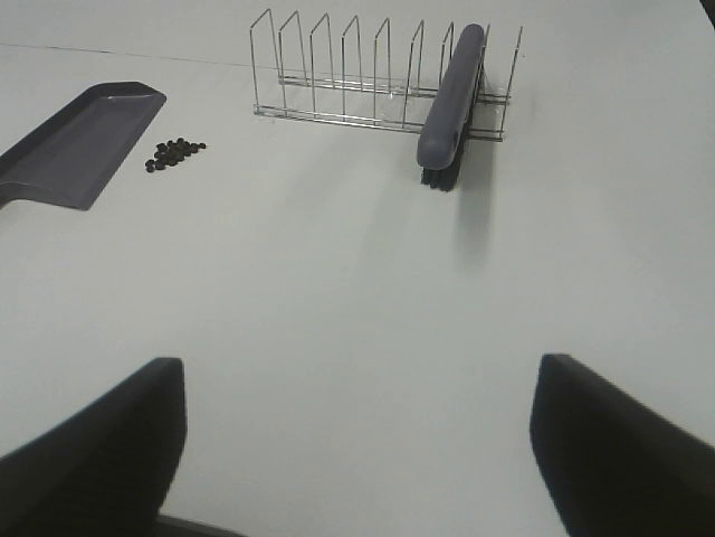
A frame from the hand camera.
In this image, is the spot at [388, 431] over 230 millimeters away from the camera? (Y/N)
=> Y
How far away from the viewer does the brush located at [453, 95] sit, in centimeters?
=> 49.4
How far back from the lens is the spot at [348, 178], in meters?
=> 0.589
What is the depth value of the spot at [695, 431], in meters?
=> 0.386
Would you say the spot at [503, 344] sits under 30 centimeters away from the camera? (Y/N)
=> N
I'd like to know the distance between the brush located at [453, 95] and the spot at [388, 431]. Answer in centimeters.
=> 28.9
